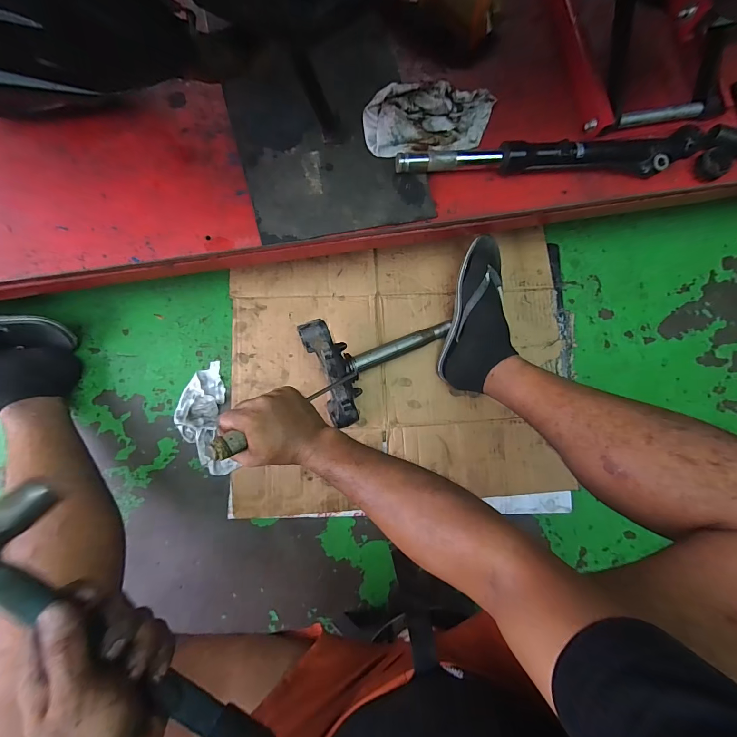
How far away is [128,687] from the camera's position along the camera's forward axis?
0.237 meters

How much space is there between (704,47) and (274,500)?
1.001 meters

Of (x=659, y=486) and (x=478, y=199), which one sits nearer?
(x=659, y=486)

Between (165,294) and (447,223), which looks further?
(165,294)

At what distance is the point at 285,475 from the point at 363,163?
0.518 m

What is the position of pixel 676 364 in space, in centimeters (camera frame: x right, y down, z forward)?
(61.4, -0.7, 67.3)

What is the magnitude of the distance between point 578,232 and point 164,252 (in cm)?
74.4

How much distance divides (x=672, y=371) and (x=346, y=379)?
2.145 feet

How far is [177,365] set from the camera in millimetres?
595

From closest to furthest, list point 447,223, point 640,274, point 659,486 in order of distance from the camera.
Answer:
point 659,486 < point 447,223 < point 640,274

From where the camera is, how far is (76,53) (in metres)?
0.235

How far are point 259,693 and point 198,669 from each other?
0.070 m

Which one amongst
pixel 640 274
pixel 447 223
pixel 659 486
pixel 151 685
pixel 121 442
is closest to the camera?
pixel 151 685

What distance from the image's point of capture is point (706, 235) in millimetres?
705

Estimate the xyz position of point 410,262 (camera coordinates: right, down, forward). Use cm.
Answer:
(8.0, -20.3, 64.7)

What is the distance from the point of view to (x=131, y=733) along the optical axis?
0.230 metres

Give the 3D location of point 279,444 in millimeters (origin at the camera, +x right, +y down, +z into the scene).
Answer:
(-100, 86, 383)

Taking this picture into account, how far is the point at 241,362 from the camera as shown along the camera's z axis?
598 millimetres

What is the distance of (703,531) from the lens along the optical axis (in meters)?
0.299

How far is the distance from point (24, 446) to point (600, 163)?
946mm

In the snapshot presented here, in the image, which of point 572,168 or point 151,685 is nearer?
point 151,685

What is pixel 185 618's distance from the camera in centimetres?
55.8

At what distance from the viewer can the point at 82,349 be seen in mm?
583
